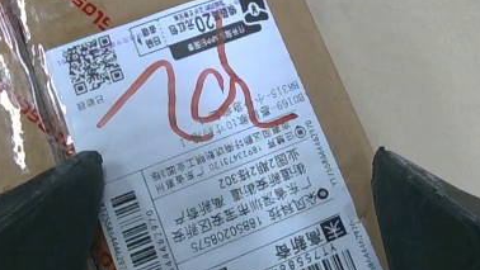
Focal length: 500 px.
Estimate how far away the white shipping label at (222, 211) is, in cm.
15.7
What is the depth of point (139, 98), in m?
0.162
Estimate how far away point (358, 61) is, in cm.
36.6
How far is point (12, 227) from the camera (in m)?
0.090
